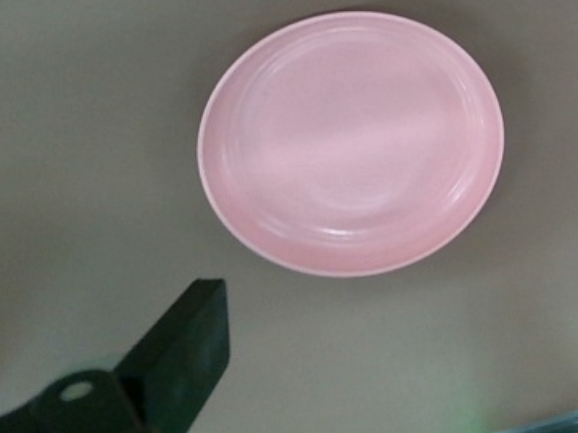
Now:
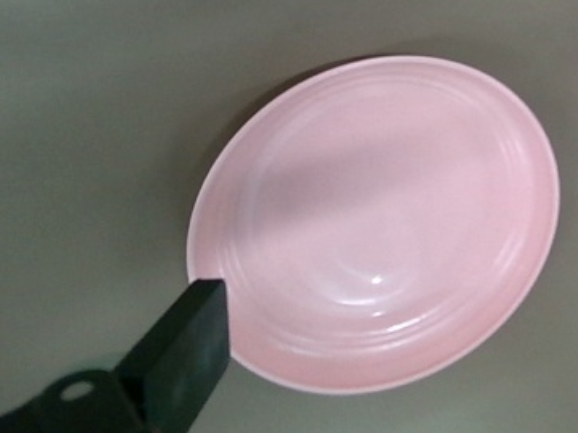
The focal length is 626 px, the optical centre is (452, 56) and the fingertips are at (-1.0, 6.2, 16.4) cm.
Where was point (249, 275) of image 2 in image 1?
[249, 174]
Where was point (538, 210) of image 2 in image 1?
[487, 153]
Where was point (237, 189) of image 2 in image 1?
[237, 107]
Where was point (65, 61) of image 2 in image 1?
out of view
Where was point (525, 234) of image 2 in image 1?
[476, 171]
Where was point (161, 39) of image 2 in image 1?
out of view
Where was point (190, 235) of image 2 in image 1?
[200, 141]
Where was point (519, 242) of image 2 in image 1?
[470, 177]
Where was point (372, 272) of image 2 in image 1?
[349, 186]
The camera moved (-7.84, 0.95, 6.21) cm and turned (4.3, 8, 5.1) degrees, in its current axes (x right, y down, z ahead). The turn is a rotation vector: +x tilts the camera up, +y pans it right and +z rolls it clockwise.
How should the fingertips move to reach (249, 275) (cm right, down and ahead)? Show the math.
Match in image 1: (249, 174)
Lens distortion: small
With the camera's turn undone = (249, 174) rotated by (-4.3, -8, -5.1) degrees = (157, 255)
Parallax in x = 157 - 249 = -92 px
Pixels from centre = 157 - 452 = -295 px
Depth = (focal length * move right - pixels from centre * move ahead) / parallax = (626 * (-7.84) - (-295) * 6.21) / (-92) = (-4907.84 - (-1831.95)) / (-92) = -3075.89 / (-92) = 33.4 cm
Right of the camera = (x - centre x) * depth / focal length = (249 - 452) * 33.4 / 626 = -10.8 cm
Down from the camera = (y - centre y) * depth / focal length = (275 - 56) * 33.4 / 626 = 11.7 cm
From the fingertips = (right, down, depth) - fingertips = (-10.8, 11.7, 33.4) - (-1.0, 6.2, 16.4) = (-9.8, 5.5, 17.0) cm
Is that point where the fingertips would close? no
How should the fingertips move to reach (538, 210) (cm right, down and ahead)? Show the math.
Match in image 1: (487, 153)
Lens distortion: small
With the camera's turn undone = (487, 153) rotated by (-4.3, -8, -5.1) degrees = (410, 202)
Parallax in x = 410 - 538 = -128 px
Pixels from centre = 410 - 452 = -42 px
Depth = (focal length * move right - pixels from centre * move ahead) / parallax = (626 * (-7.84) - (-42) * 6.21) / (-128) = (-4907.84 - (-260.82)) / (-128) = -4647.02 / (-128) = 36.3 cm
Right of the camera = (x - centre x) * depth / focal length = (538 - 452) * 36.3 / 626 = 5.0 cm
Down from the camera = (y - centre y) * depth / focal length = (210 - 56) * 36.3 / 626 = 8.9 cm
From the fingertips = (right, down, depth) - fingertips = (5.0, 8.9, 36.3) - (-1.0, 6.2, 16.4) = (6.0, 2.7, 19.9) cm
Is that point where the fingertips would close? no
